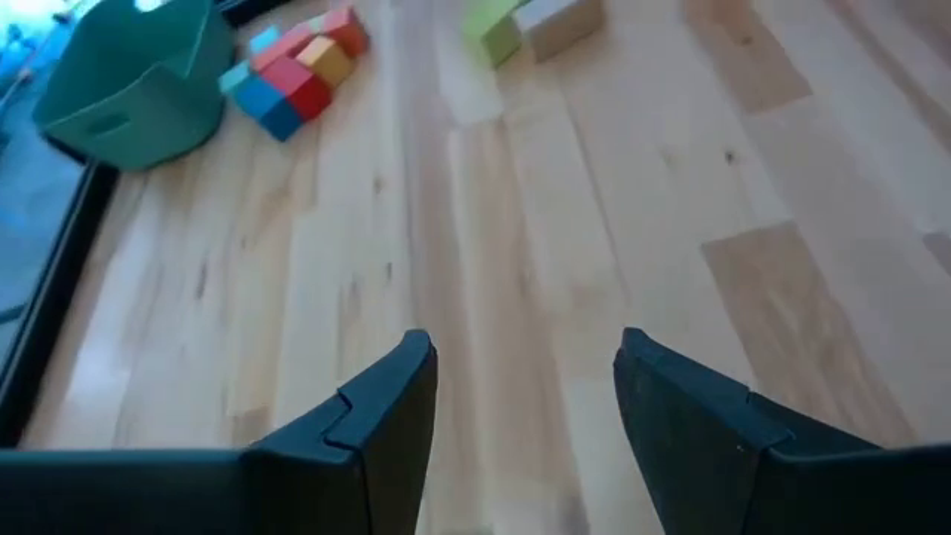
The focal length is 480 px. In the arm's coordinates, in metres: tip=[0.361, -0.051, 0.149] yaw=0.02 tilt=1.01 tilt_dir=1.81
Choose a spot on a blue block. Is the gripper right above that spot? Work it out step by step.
Blue block: at (262, 101)
Where the gripper would land: (606, 482)
Error right in the image ≈ -0.234 m
Error up in the image ≈ 0.310 m
Image right, in the arm's axes = (cos(yaw), sin(yaw)) = (cos(0.02), sin(0.02)) = (1.000, 0.020)
Image up, in the arm's axes = (-sin(yaw), cos(yaw)) = (-0.020, 1.000)
Move = error right · image right + error up · image up = -0.234 · (1.000, 0.020) + 0.310 · (-0.020, 1.000) = (-0.240, 0.305) m
Goal = tip + move = (0.361, -0.051) + (-0.240, 0.305) = (0.121, 0.254) m
Distance to move = √((-0.240)² + 0.305²) = 0.388 m
Lined up (within 0.02 m)? 0.388 ≥ 0.02, so no
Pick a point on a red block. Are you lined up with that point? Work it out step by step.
Red block: at (291, 79)
Where the gripper would land: (606, 482)
Error right in the image ≈ -0.208 m
Error up in the image ≈ 0.326 m
Image right, in the arm's axes = (cos(yaw), sin(yaw)) = (cos(0.02), sin(0.02)) = (1.000, 0.020)
Image up, in the arm's axes = (-sin(yaw), cos(yaw)) = (-0.020, 1.000)
Move = error right · image right + error up · image up = -0.208 · (1.000, 0.020) + 0.326 · (-0.020, 1.000) = (-0.215, 0.322) m
Goal = tip + move = (0.361, -0.051) + (-0.215, 0.322) = (0.146, 0.271) m
Distance to move = √((-0.215)² + 0.322²) = 0.387 m
Lined up (within 0.02 m)? 0.387 ≥ 0.02, so no
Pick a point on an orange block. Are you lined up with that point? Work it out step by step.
Orange block: at (345, 30)
Where the gripper would land: (606, 482)
Error right in the image ≈ -0.163 m
Error up in the image ≈ 0.375 m
Image right, in the arm's axes = (cos(yaw), sin(yaw)) = (cos(0.02), sin(0.02)) = (1.000, 0.020)
Image up, in the arm's axes = (-sin(yaw), cos(yaw)) = (-0.020, 1.000)
Move = error right · image right + error up · image up = -0.163 · (1.000, 0.020) + 0.375 · (-0.020, 1.000) = (-0.171, 0.372) m
Goal = tip + move = (0.361, -0.051) + (-0.171, 0.372) = (0.190, 0.321) m
Distance to move = √((-0.171)² + 0.372²) = 0.409 m
Lined up (within 0.02 m)? 0.409 ≥ 0.02, so no
